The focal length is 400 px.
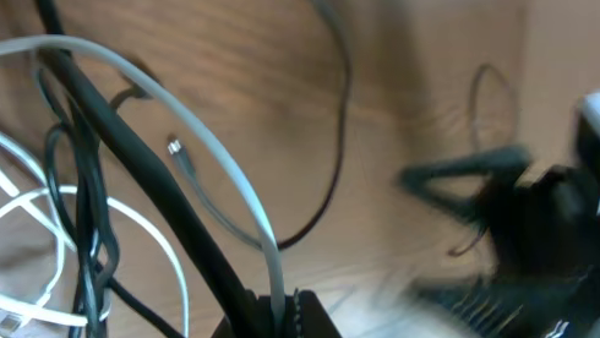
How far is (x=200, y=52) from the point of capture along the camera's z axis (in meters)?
0.274

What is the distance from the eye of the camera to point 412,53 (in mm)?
509

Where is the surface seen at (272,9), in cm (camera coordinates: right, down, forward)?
(-2.3, -13.0, 32.2)

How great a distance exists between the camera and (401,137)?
0.505m

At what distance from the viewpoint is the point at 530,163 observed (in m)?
0.256

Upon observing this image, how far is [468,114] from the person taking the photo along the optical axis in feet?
2.214

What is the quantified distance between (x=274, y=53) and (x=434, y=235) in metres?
0.406

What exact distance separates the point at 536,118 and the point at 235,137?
0.799 meters

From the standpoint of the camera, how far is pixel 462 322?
0.205 metres

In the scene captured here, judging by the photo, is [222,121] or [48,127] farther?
[222,121]

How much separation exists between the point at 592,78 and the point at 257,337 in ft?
3.149

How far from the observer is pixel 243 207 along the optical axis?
315 millimetres

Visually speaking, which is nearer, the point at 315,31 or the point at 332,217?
the point at 315,31

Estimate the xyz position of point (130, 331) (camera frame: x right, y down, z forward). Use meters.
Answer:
(-0.110, 0.106, 0.251)

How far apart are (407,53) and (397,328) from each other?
0.361 metres

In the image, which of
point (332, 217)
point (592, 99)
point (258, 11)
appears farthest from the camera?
point (332, 217)

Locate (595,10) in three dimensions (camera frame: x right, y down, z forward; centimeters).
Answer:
(57.4, -30.9, 80.4)

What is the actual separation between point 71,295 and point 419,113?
454 millimetres

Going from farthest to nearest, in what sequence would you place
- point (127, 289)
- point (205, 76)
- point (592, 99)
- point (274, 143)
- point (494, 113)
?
point (494, 113) > point (274, 143) > point (205, 76) > point (127, 289) > point (592, 99)

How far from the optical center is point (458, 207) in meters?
0.280

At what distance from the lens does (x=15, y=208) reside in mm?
197

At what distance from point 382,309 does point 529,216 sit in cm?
29.6

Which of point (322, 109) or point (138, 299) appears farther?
point (322, 109)
